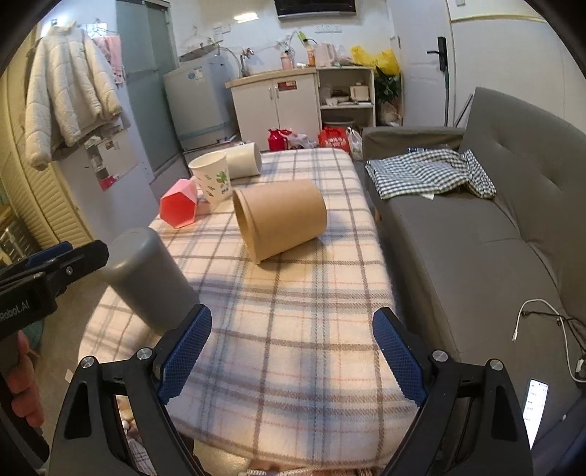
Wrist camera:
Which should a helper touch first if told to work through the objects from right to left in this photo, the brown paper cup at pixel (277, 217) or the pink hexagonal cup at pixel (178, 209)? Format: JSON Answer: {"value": "the brown paper cup"}
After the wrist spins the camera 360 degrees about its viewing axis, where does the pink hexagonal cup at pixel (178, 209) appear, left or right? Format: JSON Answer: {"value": "left"}
